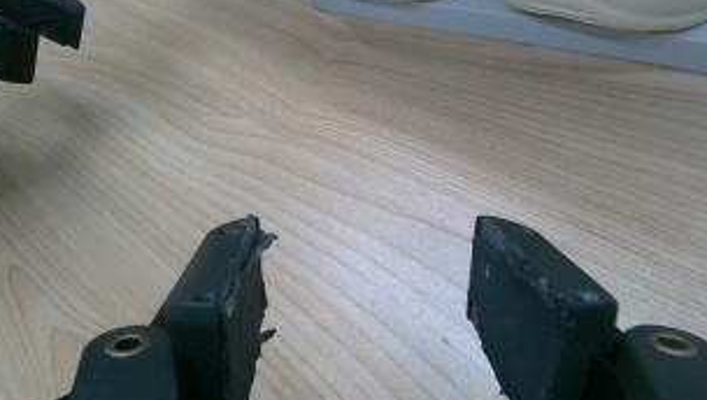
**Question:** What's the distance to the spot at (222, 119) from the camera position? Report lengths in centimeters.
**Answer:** 25.4

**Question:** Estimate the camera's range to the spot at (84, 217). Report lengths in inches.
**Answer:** 9.7

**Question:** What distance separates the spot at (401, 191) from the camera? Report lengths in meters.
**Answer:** 0.192

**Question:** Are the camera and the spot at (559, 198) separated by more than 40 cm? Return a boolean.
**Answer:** False

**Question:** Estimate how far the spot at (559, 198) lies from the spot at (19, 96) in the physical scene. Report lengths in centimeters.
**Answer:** 35.8

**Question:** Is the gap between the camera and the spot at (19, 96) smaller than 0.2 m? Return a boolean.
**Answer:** False

